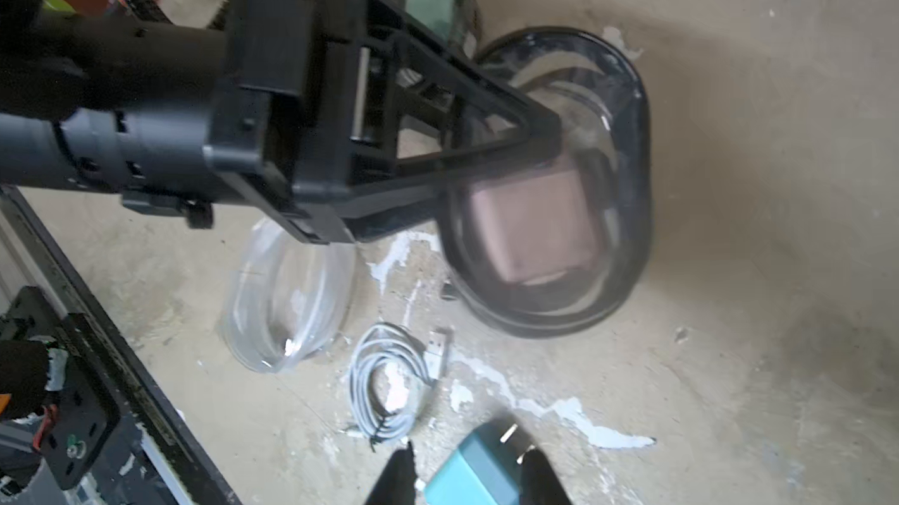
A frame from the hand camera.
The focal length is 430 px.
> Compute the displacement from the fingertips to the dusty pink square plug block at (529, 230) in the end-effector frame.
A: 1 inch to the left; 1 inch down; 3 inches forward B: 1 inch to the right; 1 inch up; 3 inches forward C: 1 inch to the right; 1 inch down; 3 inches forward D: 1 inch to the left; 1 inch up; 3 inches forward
B
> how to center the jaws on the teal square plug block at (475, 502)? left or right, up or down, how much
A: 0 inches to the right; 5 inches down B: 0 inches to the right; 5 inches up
A
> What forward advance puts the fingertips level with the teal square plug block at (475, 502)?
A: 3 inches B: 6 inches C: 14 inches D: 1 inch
A
